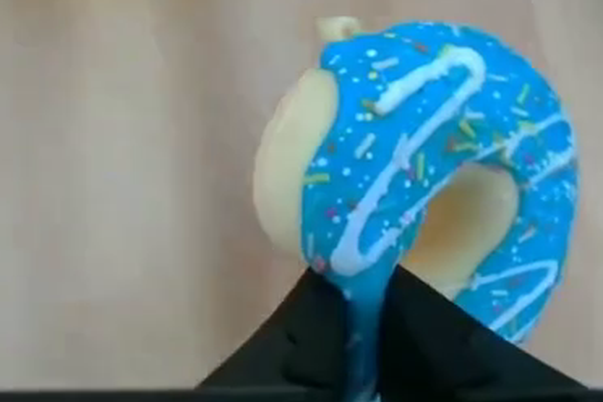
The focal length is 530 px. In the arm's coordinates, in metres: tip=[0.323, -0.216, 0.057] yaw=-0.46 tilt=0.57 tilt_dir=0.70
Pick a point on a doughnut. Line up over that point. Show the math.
Doughnut: at (419, 172)
Going straight down, the gripper lands at: (286, 275)
Offset right in the image ~ 0.004 m
Offset up in the image ~ 0.017 m
Image right, in the arm's axes = (cos(yaw), sin(yaw)) = (cos(-0.46), sin(-0.46)) = (0.896, -0.444)
Image up, in the arm's axes = (-sin(yaw), cos(yaw)) = (0.444, 0.896)
Move = offset right * image right + offset up * image up = 0.004 * (0.896, -0.444) + 0.017 * (0.444, 0.896) = (0.011, 0.013) m
Goal = tip + move = (0.323, -0.216) + (0.011, 0.013) = (0.334, -0.203) m
Distance to move = sqrt(0.011**2 + 0.013**2) = 0.017 m
Lined up before the move (within 0.02 m)? 0.017 < 0.02, so yes
